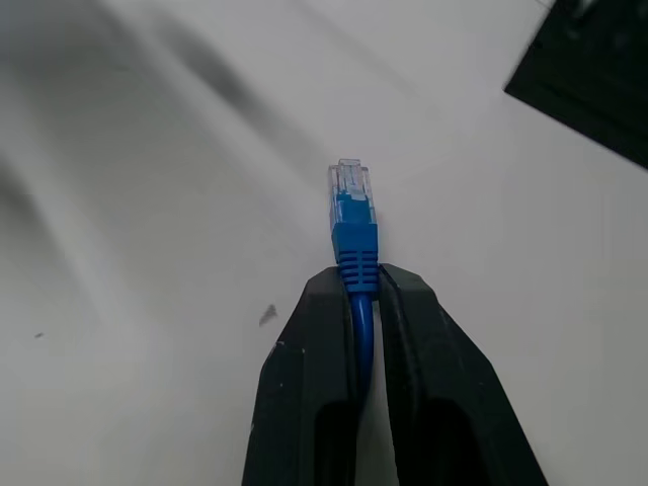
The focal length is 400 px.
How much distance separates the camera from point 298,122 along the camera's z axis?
15.0 cm

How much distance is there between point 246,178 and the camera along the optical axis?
0.436 feet

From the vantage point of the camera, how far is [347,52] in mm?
178

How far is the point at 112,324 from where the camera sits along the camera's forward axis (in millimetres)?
102

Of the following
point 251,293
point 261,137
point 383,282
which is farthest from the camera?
point 261,137

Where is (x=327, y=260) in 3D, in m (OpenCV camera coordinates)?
(0.003, 0.005, 0.118)

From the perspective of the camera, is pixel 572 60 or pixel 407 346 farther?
pixel 572 60

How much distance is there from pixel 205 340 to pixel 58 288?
4.4 cm

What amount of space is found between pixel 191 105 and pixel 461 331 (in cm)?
12.7

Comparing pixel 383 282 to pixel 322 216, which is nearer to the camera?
pixel 383 282

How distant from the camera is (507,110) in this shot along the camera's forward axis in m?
0.173

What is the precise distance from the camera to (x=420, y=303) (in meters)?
0.076

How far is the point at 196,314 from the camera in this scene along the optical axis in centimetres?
10.5

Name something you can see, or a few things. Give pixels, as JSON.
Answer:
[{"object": "blue ethernet cable", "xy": [351, 218]}]

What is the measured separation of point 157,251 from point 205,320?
27 mm

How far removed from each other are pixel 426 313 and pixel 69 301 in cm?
9.2

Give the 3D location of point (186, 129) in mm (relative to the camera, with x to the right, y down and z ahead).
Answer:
(-47, -41, 143)

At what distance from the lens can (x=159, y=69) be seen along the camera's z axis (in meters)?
0.160
